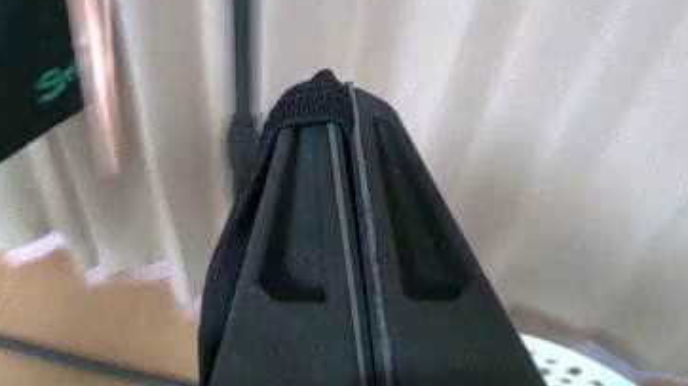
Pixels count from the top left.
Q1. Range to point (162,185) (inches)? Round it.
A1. 40 inches

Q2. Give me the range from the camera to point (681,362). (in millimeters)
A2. 1199 millimeters

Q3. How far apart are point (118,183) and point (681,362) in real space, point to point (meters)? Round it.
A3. 1.06 meters

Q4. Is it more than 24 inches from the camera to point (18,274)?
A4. Yes

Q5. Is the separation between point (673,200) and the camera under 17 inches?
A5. No

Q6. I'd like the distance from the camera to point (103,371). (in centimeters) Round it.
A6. 118 centimeters

